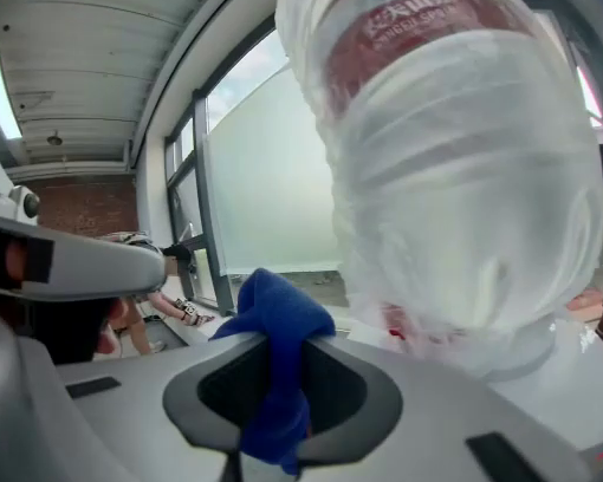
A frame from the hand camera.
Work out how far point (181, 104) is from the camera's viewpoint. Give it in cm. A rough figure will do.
Roughly 141 cm
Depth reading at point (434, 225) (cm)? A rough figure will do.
Roughly 8 cm
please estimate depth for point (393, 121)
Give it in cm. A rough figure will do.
Roughly 9 cm
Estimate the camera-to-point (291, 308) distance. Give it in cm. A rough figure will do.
Roughly 10 cm
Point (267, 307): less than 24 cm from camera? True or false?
True
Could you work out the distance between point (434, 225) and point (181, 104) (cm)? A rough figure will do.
Roughly 239 cm
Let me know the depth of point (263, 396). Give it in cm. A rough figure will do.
Roughly 9 cm
